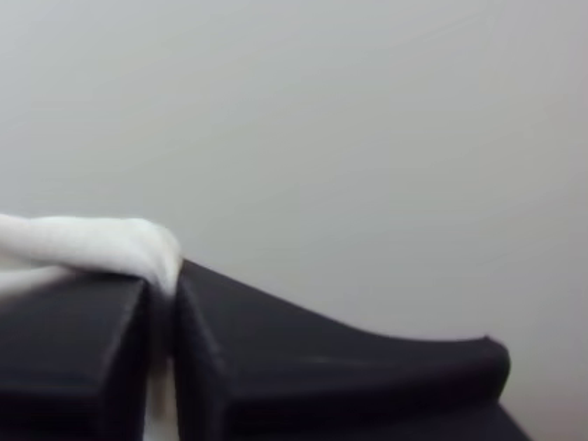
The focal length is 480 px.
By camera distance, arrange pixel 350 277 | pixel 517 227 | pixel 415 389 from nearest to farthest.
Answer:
pixel 415 389
pixel 350 277
pixel 517 227

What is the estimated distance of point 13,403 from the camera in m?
0.035

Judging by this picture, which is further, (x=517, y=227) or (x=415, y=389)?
(x=517, y=227)

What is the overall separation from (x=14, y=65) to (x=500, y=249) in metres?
0.386

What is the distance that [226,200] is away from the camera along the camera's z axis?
1.000ft

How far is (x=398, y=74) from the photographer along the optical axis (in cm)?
32.6

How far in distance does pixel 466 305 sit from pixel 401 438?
0.350 metres

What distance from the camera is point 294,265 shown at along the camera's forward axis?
0.322 metres

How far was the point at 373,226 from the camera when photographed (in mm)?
333

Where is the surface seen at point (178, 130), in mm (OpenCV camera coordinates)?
(-72, -56, 291)

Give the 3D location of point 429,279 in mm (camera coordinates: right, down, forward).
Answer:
(103, 46, 351)

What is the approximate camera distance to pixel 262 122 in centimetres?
30.5

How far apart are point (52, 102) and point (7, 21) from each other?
67 millimetres

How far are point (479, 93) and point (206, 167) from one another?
21.7 centimetres

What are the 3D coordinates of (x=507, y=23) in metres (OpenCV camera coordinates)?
(0.187, -0.150, 0.349)

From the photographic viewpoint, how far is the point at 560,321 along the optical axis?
0.401 meters

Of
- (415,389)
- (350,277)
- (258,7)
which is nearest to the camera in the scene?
(415,389)

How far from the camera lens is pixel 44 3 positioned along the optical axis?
0.259 meters

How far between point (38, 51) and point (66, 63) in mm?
22

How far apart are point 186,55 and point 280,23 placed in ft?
0.220

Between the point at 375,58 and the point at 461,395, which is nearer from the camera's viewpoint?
the point at 461,395

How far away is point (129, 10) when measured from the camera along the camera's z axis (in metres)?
0.274
